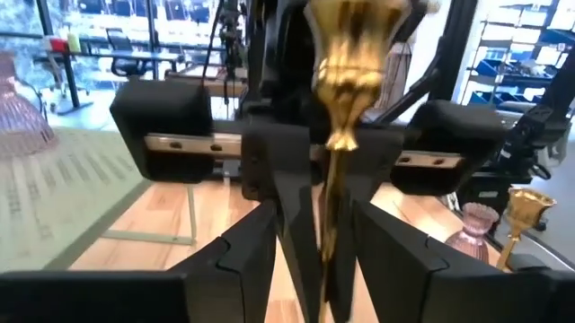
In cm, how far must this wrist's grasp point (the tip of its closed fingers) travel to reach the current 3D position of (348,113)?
4.1

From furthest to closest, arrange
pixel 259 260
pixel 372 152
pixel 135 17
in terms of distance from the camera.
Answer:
pixel 135 17 → pixel 372 152 → pixel 259 260

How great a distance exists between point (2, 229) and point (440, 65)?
2.107 feet

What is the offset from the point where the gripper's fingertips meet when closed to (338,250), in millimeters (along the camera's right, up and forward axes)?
(9, -16, 7)

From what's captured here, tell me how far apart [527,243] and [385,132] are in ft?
7.96

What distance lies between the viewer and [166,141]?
0.12m

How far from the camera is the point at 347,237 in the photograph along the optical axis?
0.388 feet

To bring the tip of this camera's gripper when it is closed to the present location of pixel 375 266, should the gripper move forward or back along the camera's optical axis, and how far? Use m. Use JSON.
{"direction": "back", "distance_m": 0.026}

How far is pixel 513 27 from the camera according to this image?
404.1 cm

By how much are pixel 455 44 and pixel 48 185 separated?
2.098 ft

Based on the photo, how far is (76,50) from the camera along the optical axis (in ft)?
11.76

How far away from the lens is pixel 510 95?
14.031 feet

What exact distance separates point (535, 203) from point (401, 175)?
178mm

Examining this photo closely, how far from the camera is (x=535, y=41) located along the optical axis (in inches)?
160.98

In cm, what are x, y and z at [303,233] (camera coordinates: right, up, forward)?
(0.5, -2.7, 11.2)

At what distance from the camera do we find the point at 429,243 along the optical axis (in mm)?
71

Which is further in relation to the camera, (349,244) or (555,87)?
(555,87)

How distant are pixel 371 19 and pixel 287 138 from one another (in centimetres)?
5.4

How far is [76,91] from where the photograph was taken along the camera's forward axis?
3752mm

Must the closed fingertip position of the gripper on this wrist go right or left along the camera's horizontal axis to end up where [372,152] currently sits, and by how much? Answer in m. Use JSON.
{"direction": "right", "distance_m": 0.027}

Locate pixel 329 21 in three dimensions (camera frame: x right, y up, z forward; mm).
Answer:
(14, 50, 101)

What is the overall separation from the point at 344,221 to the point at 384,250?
0.04 m

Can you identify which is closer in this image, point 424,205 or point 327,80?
point 327,80

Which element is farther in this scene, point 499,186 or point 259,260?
point 499,186

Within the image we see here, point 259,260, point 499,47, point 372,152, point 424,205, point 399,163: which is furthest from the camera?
point 499,47

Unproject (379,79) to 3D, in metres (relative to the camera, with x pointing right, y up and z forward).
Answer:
(0.033, 0.031, 0.106)

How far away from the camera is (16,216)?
0.19 m
